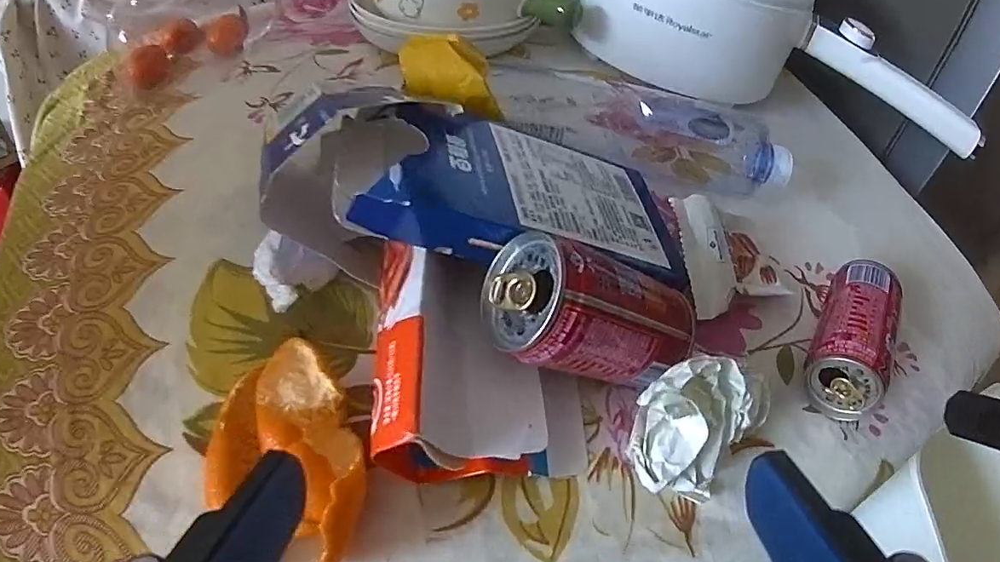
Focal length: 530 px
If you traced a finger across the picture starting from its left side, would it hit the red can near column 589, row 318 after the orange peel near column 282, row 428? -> Yes.
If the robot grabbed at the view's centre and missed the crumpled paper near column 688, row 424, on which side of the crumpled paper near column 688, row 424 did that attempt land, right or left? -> Left.
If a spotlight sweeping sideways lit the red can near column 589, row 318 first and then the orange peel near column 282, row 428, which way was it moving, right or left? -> Left.
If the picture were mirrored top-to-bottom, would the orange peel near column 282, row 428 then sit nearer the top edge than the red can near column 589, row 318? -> Yes.
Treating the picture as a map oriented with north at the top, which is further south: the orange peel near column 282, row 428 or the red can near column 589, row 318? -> The orange peel.
